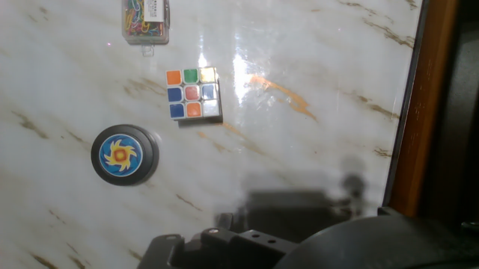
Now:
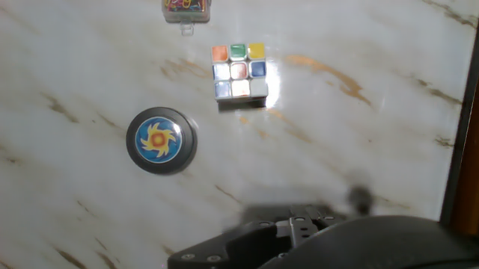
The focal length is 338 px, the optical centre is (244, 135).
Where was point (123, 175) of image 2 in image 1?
[91, 186]
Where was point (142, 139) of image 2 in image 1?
[105, 155]
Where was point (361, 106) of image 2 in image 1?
[309, 121]
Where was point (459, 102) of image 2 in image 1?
[397, 116]
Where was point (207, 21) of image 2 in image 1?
[166, 43]
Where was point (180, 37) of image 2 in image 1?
[141, 58]
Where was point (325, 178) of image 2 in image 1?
[276, 186]
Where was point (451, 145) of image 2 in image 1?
[389, 155]
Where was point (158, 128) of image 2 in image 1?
[120, 144]
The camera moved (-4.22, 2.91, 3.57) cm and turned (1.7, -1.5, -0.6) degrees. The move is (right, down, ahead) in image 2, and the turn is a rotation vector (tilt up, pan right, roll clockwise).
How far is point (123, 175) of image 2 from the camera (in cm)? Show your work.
Match in image 1: (91, 186)
Lens distortion: small
Corrected for the turn = (91, 186) rotated by (-1.7, 1.5, 0.6) degrees = (100, 194)
Disparity in x = 100 − 123 = -23 px
Pixels from centre = 100 − 244 = -144 px
Depth = (focal length × move right − pixels from centre × move ahead) / disparity = (338 × (-4.22) − (-144) × 3.57) / (-23) = (-1426.36 − (-514.08)) / (-23) = -912.28 / (-23) = 39.7 cm
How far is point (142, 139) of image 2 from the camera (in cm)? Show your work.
Match in image 1: (105, 155)
Lens distortion: small
Corrected for the turn = (105, 155) rotated by (-1.7, 1.5, 0.6) degrees = (115, 163)
Disparity in x = 115 − 142 = -27 px
Pixels from centre = 115 − 244 = -129 px
Depth = (focal length × move right − pixels from centre × move ahead) / disparity = (338 × (-4.22) − (-129) × 3.57) / (-27) = (-1426.36 − (-460.53)) / (-27) = -965.83 / (-27) = 35.8 cm
